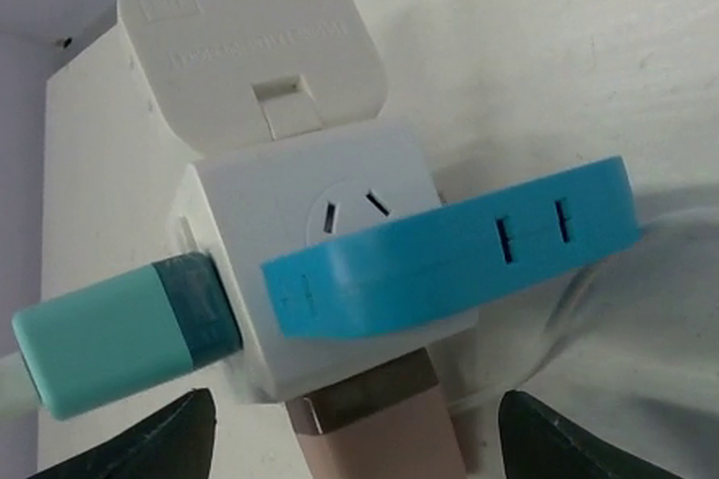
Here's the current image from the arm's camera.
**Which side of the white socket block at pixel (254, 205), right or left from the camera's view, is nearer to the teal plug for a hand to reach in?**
left

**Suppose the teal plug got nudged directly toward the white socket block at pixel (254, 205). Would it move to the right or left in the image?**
right

